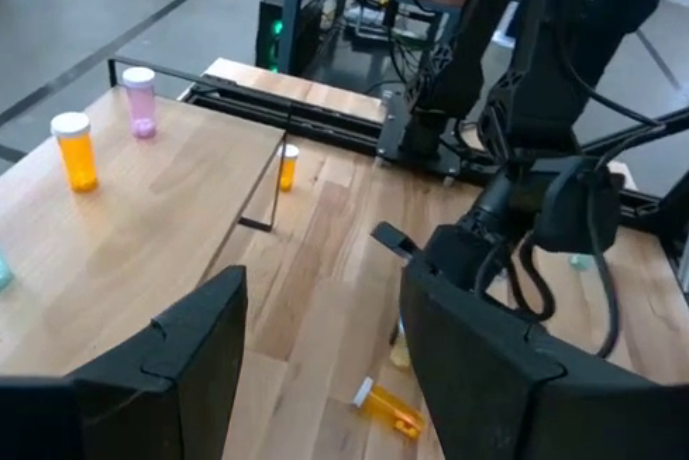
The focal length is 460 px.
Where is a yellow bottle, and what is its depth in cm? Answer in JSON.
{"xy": [379, 404], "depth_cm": 41.4}
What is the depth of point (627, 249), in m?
0.627
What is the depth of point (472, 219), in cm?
38.0
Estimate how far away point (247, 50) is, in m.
2.745
